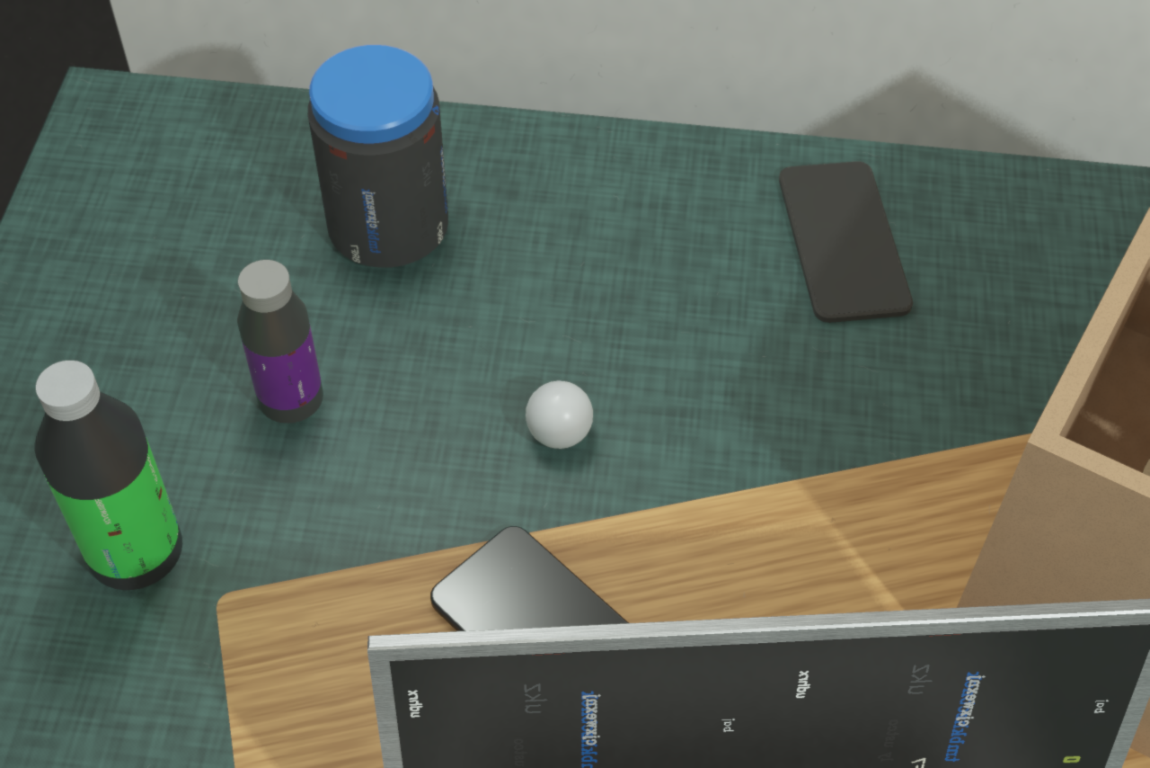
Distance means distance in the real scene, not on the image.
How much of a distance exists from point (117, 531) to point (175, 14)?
580 millimetres

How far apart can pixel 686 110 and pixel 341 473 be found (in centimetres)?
50.4

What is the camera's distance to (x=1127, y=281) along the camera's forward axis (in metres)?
0.82

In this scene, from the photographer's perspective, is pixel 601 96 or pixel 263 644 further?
pixel 601 96

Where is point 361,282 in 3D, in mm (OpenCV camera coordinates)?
(-148, -70, 1102)

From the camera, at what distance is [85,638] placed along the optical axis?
3.085 ft

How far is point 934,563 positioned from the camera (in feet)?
3.20

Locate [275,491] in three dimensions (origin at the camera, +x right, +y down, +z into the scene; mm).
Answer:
(-188, 67, 1002)

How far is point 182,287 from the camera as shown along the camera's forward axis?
1.10m

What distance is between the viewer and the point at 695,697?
0.72 metres

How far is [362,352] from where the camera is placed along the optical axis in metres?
1.07

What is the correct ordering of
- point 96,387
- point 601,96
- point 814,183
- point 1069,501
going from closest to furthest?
point 1069,501 → point 96,387 → point 814,183 → point 601,96

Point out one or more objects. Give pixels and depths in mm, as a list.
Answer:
- bottle [278,343]: 966 mm
- jar [379,155]: 1014 mm

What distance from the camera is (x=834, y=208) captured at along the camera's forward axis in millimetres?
1137

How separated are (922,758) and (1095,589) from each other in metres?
0.14

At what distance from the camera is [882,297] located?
3.573 ft

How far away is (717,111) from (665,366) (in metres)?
0.36

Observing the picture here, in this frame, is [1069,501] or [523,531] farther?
[523,531]
